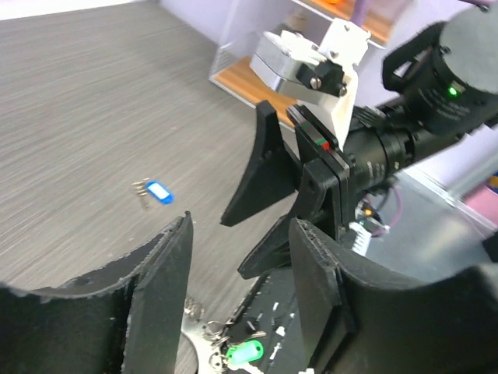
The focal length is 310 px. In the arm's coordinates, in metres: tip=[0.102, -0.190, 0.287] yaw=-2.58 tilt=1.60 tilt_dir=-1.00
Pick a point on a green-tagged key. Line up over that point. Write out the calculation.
Green-tagged key: at (250, 351)
Where the gripper would land: (161, 358)
Offset right in the image ≈ 0.105 m
Offset up in the image ≈ 0.014 m
Image right, in the arm's axes = (cos(yaw), sin(yaw)) = (cos(-2.58), sin(-2.58)) = (-0.846, -0.533)
Image up, in the arm's axes = (-sin(yaw), cos(yaw)) = (0.533, -0.846)
Move = offset right × image right + offset up × image up = 0.105 × (-0.846, -0.533) + 0.014 × (0.533, -0.846) = (-0.081, -0.068) m
Goal = tip + move = (0.102, -0.190) + (-0.081, -0.068) = (0.021, -0.258) m
Distance to move = √((-0.081)² + (-0.068)²) = 0.106 m
Lined up before moving (within 0.02 m)? 0.106 ≥ 0.02, so no
